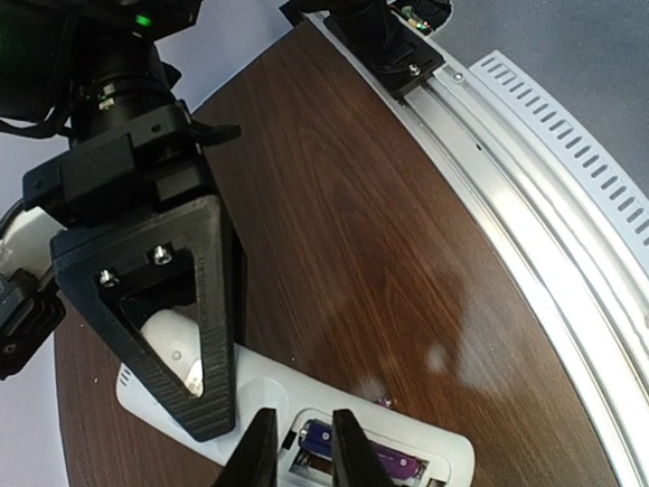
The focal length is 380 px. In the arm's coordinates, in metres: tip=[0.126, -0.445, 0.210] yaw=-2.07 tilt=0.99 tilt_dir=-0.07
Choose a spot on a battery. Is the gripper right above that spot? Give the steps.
Battery: pixel (316, 438)
Where the gripper would land: (448, 399)
Offset right in the picture: about -0.009 m
Offset up in the picture: about -0.006 m
Picture right, in the arm's axes = (cos(yaw), sin(yaw)) = (cos(-2.07), sin(-2.07)) = (-0.479, -0.878)
Picture up, in the arm's axes = (-sin(yaw), cos(yaw)) = (0.878, -0.479)
Move = offset right * picture right + offset up * picture up = -0.009 * (-0.479, -0.878) + (-0.006) * (0.878, -0.479) = (-0.001, 0.011) m
New position = tip + move = (0.126, -0.445) + (-0.001, 0.011) = (0.125, -0.434) m
Length of the move = sqrt((-0.001)^2 + 0.011^2) = 0.011 m
Lined up (within 0.02 m)? 0.011 < 0.02, so yes
